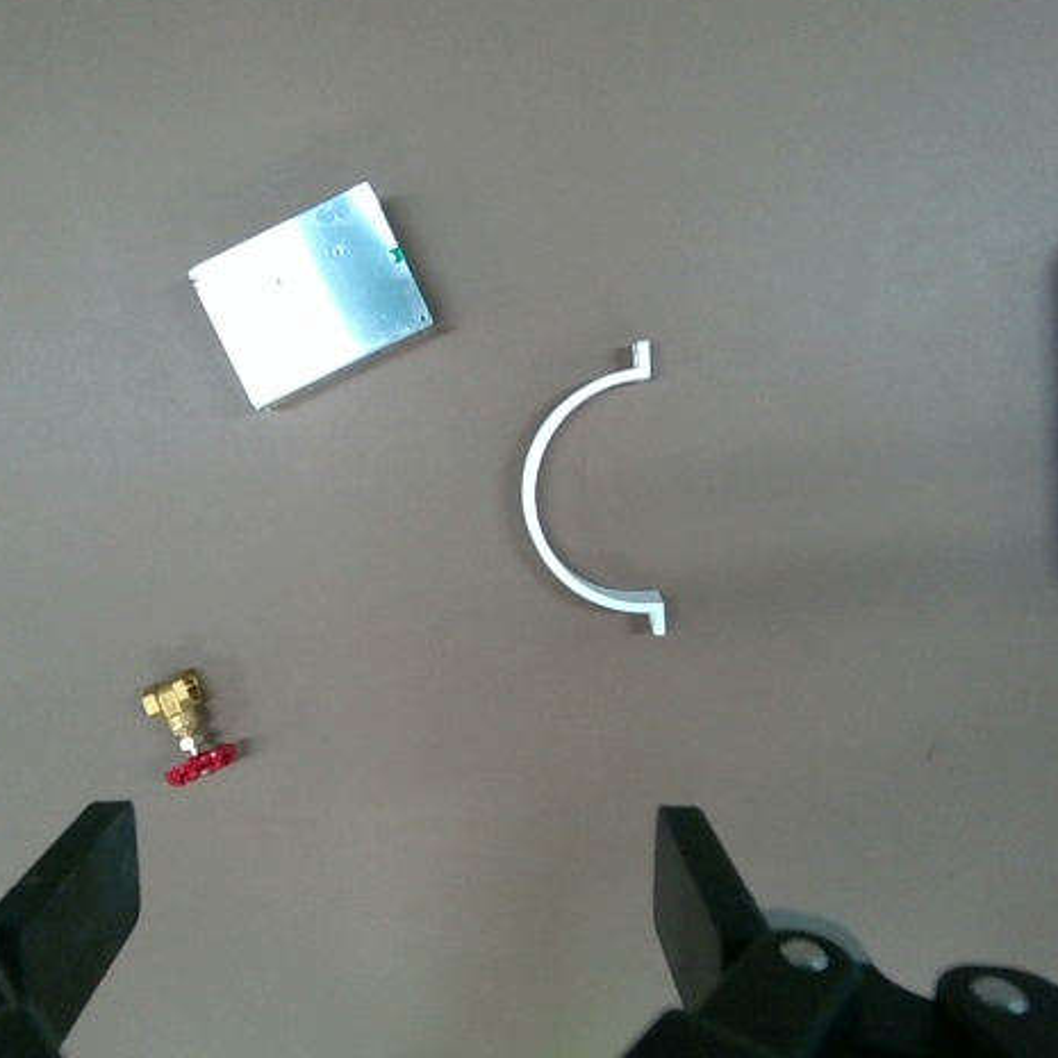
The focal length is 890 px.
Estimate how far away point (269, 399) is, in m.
0.576
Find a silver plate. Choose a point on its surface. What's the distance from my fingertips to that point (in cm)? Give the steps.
Where the fingertips would meet: at (395, 855), depth ≈ 16.4 cm
Silver plate: at (315, 294), depth ≈ 56.7 cm
Forward = object depth - fingertip depth = 56.7 - 16.4 = 40.3 cm
Right of the fingertips ≈ -7.7 cm
Down from the fingertips ≈ -20.8 cm
Distance = sqrt(forward^2 + right^2 + down^2) = sqrt(40.3^2 + (-7.7)^2 + (-20.8)^2) = 46.0 cm
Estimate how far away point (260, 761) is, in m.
0.647
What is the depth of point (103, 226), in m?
0.600
